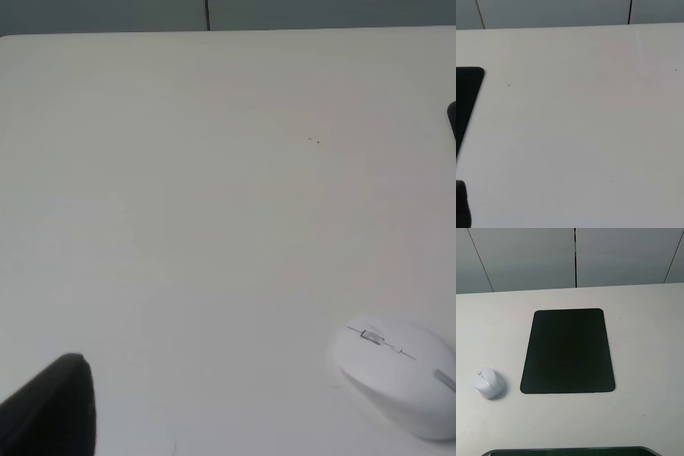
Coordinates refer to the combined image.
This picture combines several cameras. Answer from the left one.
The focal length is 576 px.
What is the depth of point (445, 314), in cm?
42.9
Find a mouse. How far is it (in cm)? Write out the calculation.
Pixel: (407, 375)
Edge pixels: (379, 410), (439, 338)
Apparent span = √((439 − 379)² + (410 − 338)²) = 94 px
Physical span ≈ 6.2 cm
Distance = focal length × physical span ÷ apparent span = 576 × 6.2 ÷ 94 = 38.0 cm
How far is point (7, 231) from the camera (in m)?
0.47
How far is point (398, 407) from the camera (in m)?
0.37
